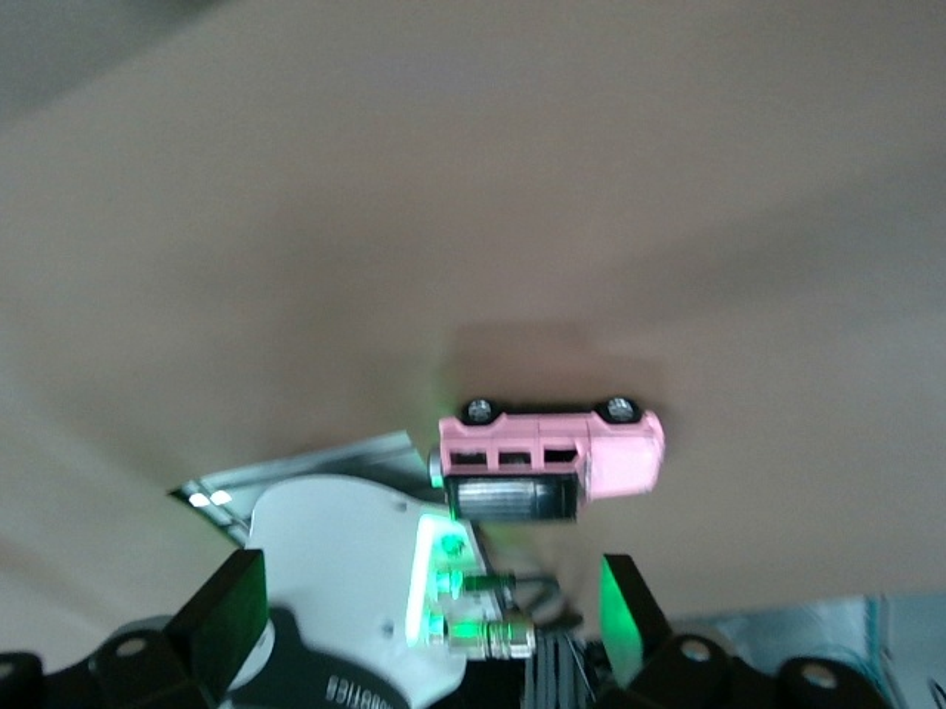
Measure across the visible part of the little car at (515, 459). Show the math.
Physical size ≈ 13.0 cm
Opposite edges: (430, 461), (662, 456)
Apparent size = √((662 - 430)² + (461 - 456)²) = 232 px
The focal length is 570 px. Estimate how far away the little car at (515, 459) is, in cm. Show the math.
Distance = focal length × physical size / apparent size = 570 × 13.0 / 232 = 31.9 cm
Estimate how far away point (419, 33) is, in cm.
21.9
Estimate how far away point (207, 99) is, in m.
0.242
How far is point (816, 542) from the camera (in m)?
0.406
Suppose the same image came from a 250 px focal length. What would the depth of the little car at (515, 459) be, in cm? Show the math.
Distance = focal length × physical size / apparent size = 250 × 13.0 / 232 = 14.0 cm
